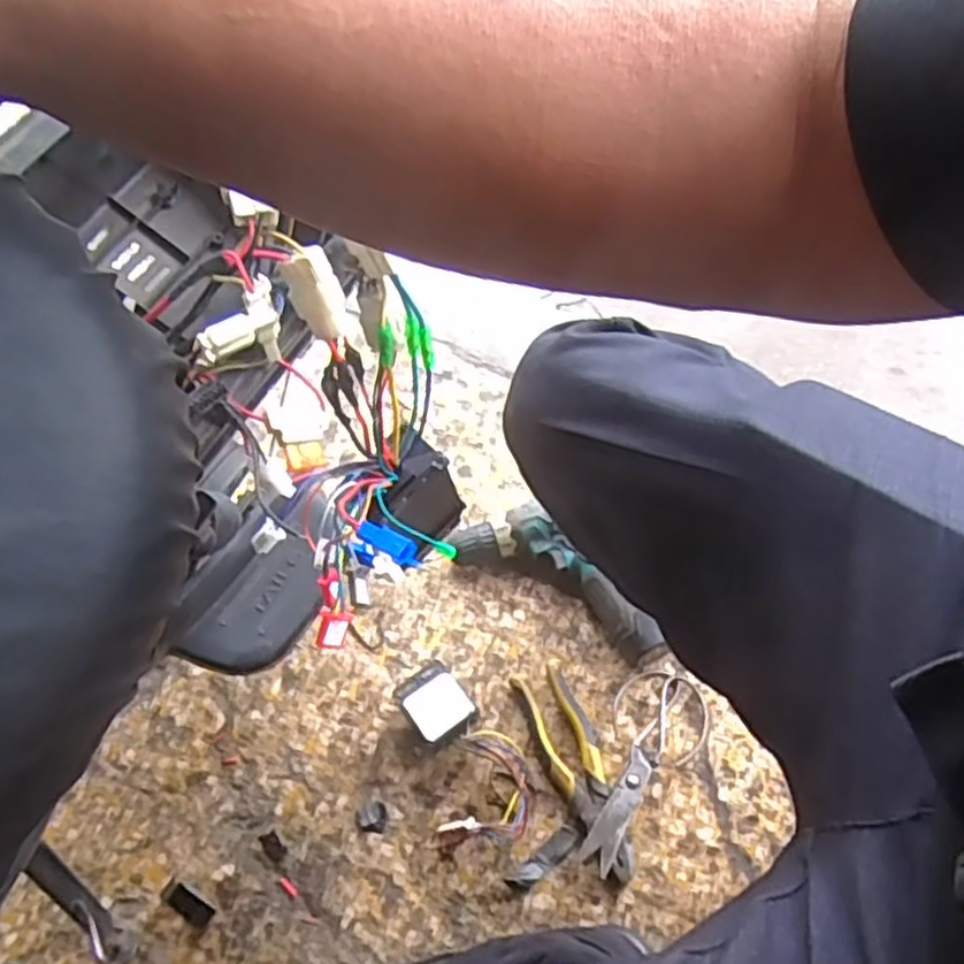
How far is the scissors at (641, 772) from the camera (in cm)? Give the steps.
Edges: (693, 682), (576, 857)
True size across the view ≈ 18.9 cm
Size in the image = √((693 − 576)² + (857 − 682)²) = 211 px
Focal length ≈ 840 px
Distance from the camera = focal length × true size ÷ size in the image = 840 × 18.9 ÷ 211 = 75.2 cm
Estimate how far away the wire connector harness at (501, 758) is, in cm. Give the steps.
Edges: (490, 729), (490, 838)
True size across the view ≈ 9.6 cm
Size in the image = 838 − 729 = 109 px
Distance from the camera = focal length × true size ÷ size in the image = 840 × 9.6 ÷ 109 = 74.0 cm
